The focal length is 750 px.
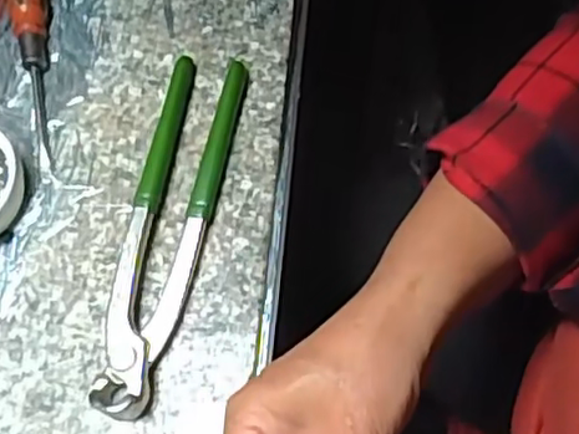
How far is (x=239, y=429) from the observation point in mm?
300

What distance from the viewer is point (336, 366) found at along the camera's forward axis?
0.971ft

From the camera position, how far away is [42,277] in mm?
401

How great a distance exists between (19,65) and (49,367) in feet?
0.615

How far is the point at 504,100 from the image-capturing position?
36.2 cm

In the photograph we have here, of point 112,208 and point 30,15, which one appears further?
point 30,15

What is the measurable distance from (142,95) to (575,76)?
0.242 m

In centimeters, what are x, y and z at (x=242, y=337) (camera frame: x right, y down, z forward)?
(-2.2, 5.9, 37.1)

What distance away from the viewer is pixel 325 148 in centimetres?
88.3

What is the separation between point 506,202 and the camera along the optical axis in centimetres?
33.3

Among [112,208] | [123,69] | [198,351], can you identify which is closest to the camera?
[198,351]

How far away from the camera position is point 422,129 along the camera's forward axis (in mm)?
999

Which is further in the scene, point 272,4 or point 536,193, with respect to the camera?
point 272,4

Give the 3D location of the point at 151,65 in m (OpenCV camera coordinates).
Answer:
(-0.081, -0.090, 0.453)

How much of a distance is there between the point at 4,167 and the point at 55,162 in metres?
0.027

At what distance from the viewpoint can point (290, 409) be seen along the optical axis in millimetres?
298

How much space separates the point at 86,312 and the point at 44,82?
0.149 metres

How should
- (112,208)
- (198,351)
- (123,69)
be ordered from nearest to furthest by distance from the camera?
(198,351), (112,208), (123,69)

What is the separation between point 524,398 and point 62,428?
10.44 inches

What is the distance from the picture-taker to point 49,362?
1.248ft

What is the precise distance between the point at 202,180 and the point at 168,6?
137mm

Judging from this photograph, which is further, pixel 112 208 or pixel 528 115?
pixel 112 208

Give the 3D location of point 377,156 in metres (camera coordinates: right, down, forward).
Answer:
(0.111, -0.076, 0.924)
